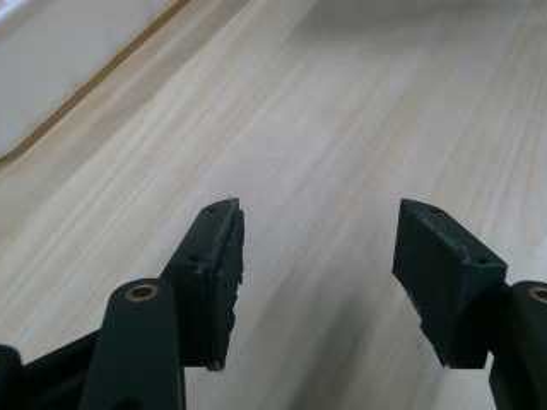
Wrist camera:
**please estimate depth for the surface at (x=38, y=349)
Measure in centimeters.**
Maybe 12.9 centimeters.

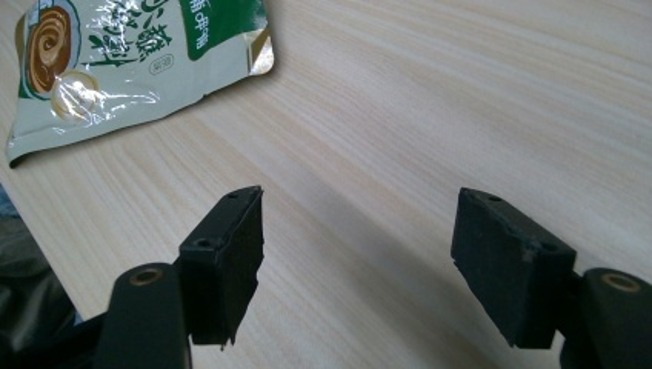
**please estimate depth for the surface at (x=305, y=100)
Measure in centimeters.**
Maybe 16.1 centimeters.

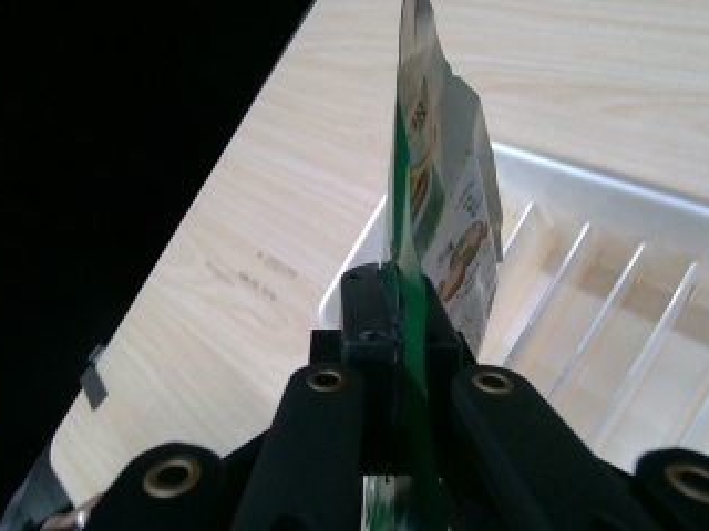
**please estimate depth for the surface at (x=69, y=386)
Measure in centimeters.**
Maybe 55.4 centimeters.

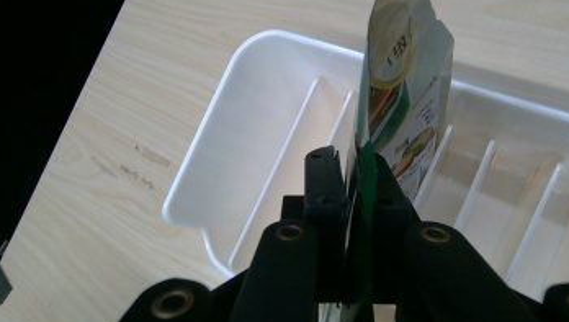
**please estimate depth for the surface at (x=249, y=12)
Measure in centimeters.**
Maybe 32.1 centimeters.

